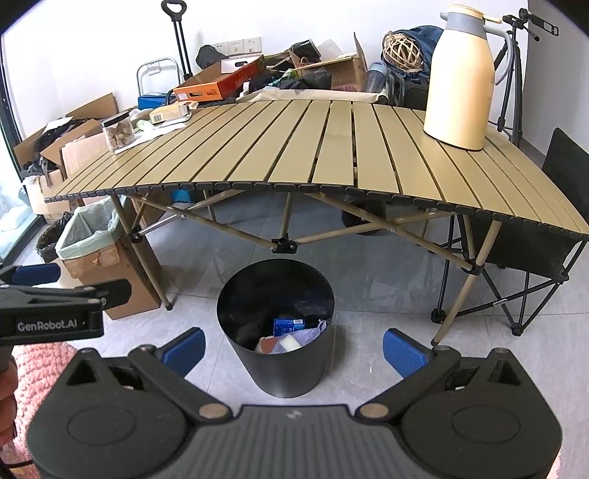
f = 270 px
Input: How far is point column 405, row 115 to point column 277, row 217? Measure in m.
Output: About 0.68 m.
Input: Out of point column 277, row 217 and point column 422, row 115, which is closer in?
Output: Point column 422, row 115.
Input: Guess how far point column 405, row 115 is from the lens. Measure in m.
Output: About 0.61 m.
